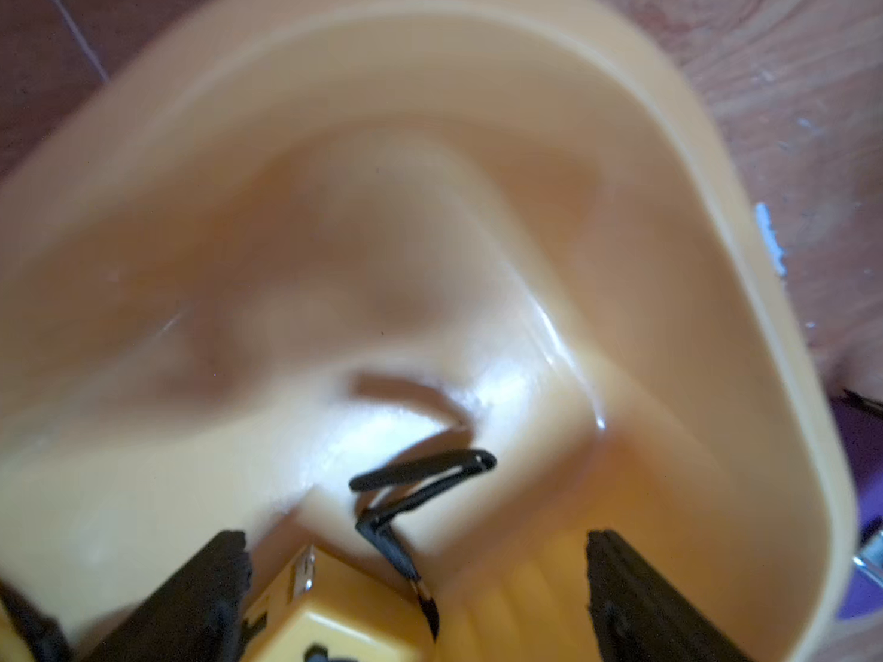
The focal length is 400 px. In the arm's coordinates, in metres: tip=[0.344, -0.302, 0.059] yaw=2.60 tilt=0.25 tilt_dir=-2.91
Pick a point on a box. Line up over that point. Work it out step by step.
Box: at (502, 385)
Going straight down, the gripper lands at: (387, 453)
Error right in the image ≈ 0.038 m
Error up in the image ≈ 0.019 m
Image right, in the arm's axes = (cos(yaw), sin(yaw)) = (cos(2.60), sin(2.60)) = (-0.857, 0.516)
Image up, in the arm's axes = (-sin(yaw), cos(yaw)) = (-0.516, -0.857)
Move = error right × image right + error up × image up = 0.038 × (-0.857, 0.516) + 0.019 × (-0.516, -0.857) = (-0.042, 0.003) m
Goal = tip + move = (0.344, -0.302) + (-0.042, 0.003) = (0.302, -0.299) m
Length of the move = √((-0.042)² + 0.003²) = 0.042 m
Lined up to begin with (within 0.02 m)? 0.042 ≥ 0.02, so no
